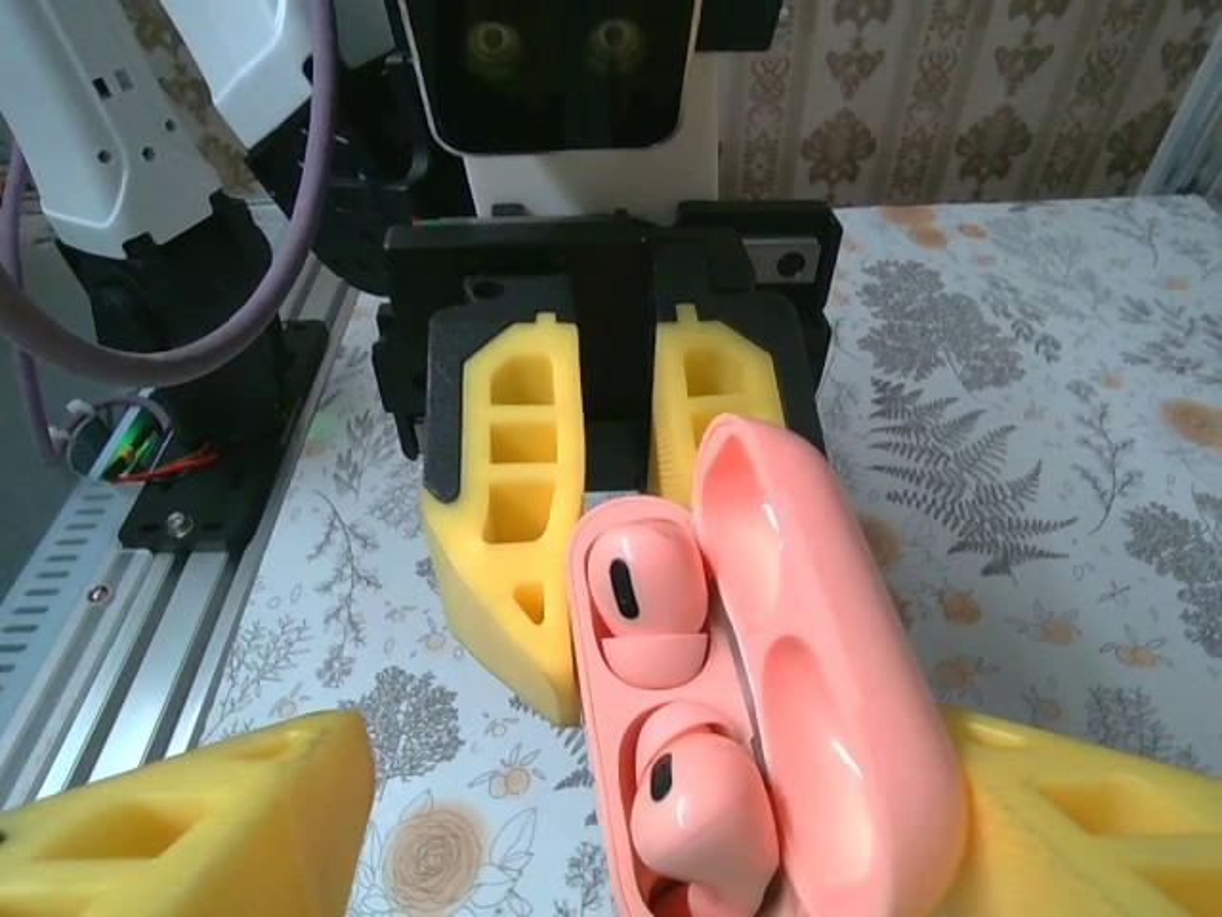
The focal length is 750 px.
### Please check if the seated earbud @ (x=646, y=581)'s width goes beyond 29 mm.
no

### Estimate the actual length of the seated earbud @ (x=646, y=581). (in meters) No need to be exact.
around 0.02 m

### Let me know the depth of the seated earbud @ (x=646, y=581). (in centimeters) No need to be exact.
around 9 cm

